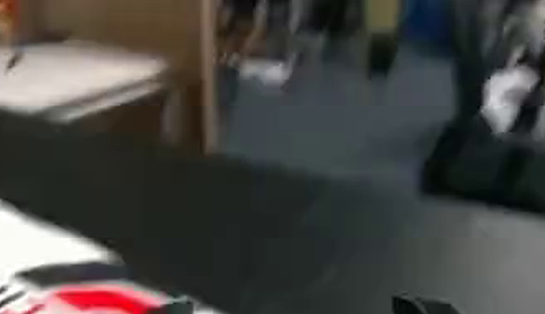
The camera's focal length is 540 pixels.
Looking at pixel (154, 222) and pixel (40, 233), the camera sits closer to pixel (40, 233).
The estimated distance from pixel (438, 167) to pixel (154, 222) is 1.3m.
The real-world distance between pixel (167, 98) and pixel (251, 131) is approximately 2.1m.
